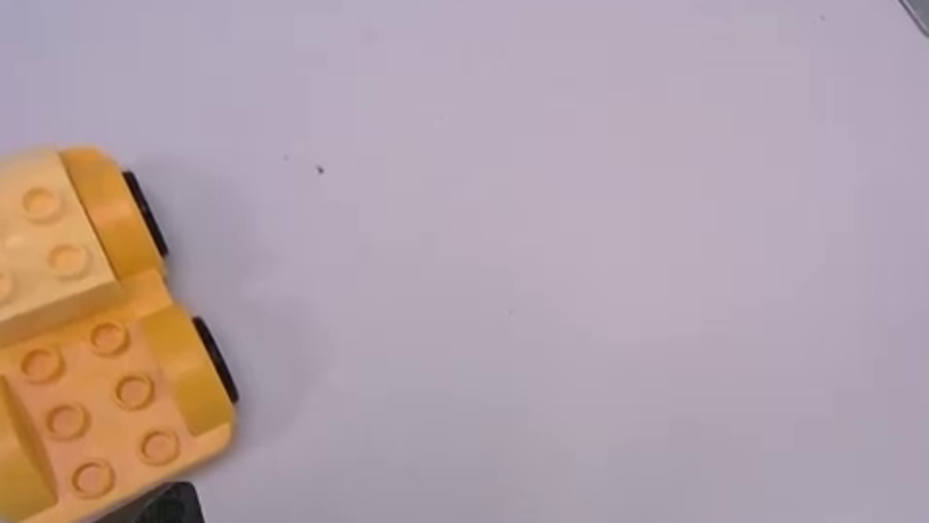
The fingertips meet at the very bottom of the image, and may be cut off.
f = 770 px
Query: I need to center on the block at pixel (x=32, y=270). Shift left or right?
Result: Left
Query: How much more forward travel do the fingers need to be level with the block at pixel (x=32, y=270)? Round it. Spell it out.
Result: Nine centimetres
